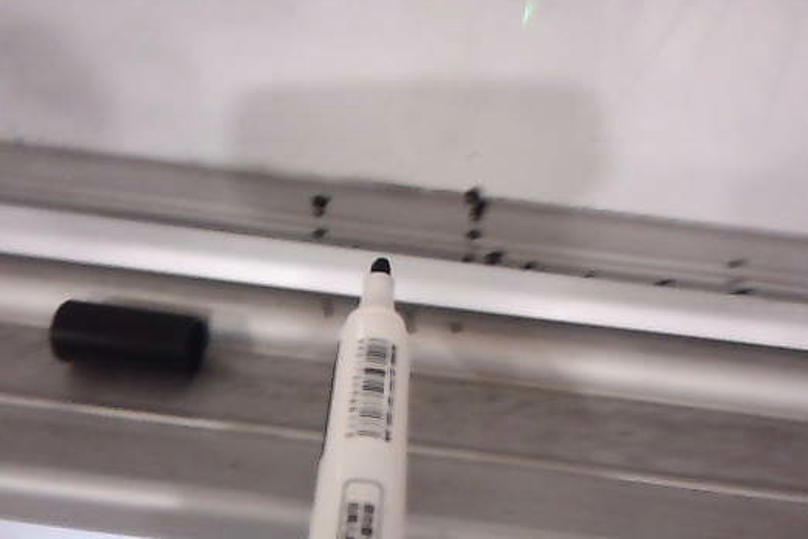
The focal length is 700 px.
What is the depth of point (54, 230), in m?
0.179
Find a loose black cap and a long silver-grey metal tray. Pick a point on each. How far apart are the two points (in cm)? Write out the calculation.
Loose black cap: at (129, 333), depth ≈ 16.4 cm
Long silver-grey metal tray: at (550, 443), depth ≈ 16.1 cm
Offset in the image plane ≈ 10.1 cm
Depth offset = 16.4 − 16.1 = 0.3 cm
Total distance = √(offset in the image plane² + depth offset²) = √(10.1² + 0.3²) = 10.1 cm
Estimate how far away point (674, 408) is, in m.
0.172
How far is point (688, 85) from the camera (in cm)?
14.3
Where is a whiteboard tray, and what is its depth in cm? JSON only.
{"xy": [643, 460], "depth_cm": 15.9}
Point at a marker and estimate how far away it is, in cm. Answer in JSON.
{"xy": [361, 507], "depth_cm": 10.8}
